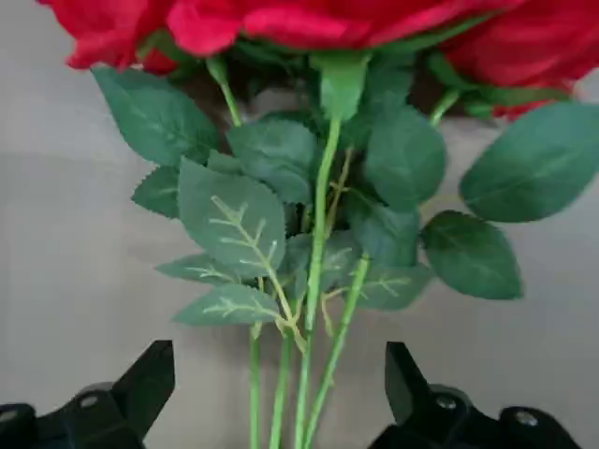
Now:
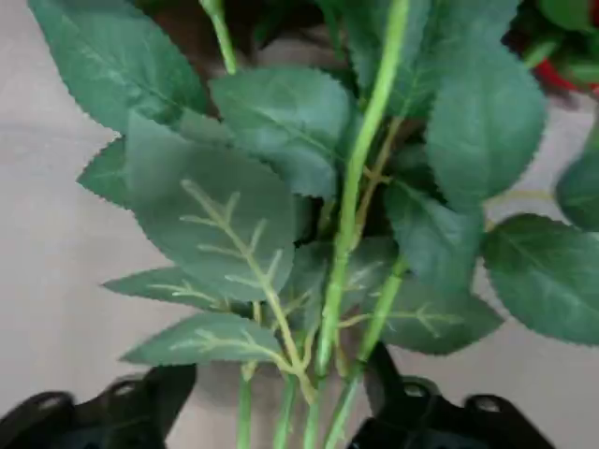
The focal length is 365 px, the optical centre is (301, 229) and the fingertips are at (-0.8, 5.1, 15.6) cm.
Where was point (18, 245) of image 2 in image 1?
[87, 245]
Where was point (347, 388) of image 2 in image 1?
[335, 343]
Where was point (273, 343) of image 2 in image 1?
[274, 306]
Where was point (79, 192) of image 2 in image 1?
[130, 206]
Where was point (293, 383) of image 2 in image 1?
[289, 338]
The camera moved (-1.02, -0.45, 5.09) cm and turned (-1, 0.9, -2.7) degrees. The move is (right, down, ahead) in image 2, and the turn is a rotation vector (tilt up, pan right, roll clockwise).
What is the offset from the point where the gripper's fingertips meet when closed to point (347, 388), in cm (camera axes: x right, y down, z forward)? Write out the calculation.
In image 1: (335, 343)
Lens distortion: small
With the camera's turn undone = (335, 343) rotated by (1, -0.9, 2.7) degrees = (324, 337)
Shift in y = 337 - 388 = -51 px
Pixels from centre = 337 - 229 = 108 px
Depth = (focal length * move down - pixels from centre * move ahead) / shift = (365 * (-0.45) - 108 * 5.09) / (-51) = (-164.25 - 549.72) / (-51) = -713.97 / (-51) = 14.0 cm
Right of the camera = (x - centre x) * depth / focal length = (347 - 301) * 14.0 / 365 = 1.8 cm
Down from the camera = (y - centre y) * depth / focal length = (388 - 229) * 14.0 / 365 = 6.1 cm
From the fingertips = (right, down, depth) - fingertips = (1.8, 6.1, 14.0) - (-0.8, 5.1, 15.6) = (2.6, 1.0, -1.6) cm
Between the fingers? maybe
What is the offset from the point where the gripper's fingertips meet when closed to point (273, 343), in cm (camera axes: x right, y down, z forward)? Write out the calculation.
In image 1: (274, 306)
Lens distortion: small
With the camera's turn undone = (274, 306) rotated by (1, -0.9, 2.7) degrees = (265, 298)
Shift in y = 298 - 343 = -45 px
Pixels from centre = 298 - 229 = 69 px
Depth = (focal length * move down - pixels from centre * move ahead) / shift = (365 * (-0.45) - 69 * 5.09) / (-45) = (-164.25 - 351.21) / (-45) = -515.46 / (-45) = 11.5 cm
Right of the camera = (x - centre x) * depth / focal length = (273 - 301) * 11.5 / 365 = -0.9 cm
Down from the camera = (y - centre y) * depth / focal length = (343 - 229) * 11.5 / 365 = 3.6 cm
From the fingertips = (right, down, depth) - fingertips = (-0.9, 3.6, 11.5) - (-0.8, 5.1, 15.6) = (-0.1, -1.5, -4.1) cm
Between the fingers? no
